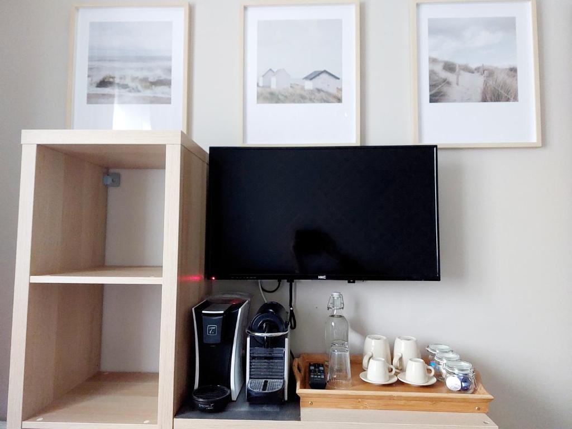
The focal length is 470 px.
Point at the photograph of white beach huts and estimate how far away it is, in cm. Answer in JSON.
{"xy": [300, 62], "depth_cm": 159.8}
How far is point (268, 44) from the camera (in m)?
1.602
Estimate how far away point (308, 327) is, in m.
1.549
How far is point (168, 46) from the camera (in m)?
1.612
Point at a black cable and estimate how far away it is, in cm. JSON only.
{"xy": [291, 308], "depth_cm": 153.1}
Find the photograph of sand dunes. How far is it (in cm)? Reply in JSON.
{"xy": [473, 60], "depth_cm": 158.1}
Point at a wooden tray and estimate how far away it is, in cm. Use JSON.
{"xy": [386, 393], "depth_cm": 125.8}
